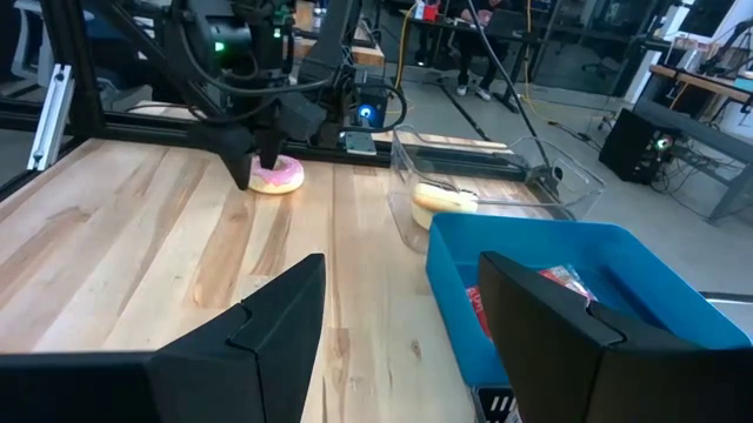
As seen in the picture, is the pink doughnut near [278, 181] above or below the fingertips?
above
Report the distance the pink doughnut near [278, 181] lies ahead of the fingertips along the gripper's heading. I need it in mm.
403
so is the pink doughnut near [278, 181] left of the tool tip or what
yes
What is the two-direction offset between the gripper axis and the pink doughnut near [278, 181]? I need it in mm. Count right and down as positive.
-143, 92
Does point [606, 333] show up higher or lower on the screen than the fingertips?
lower
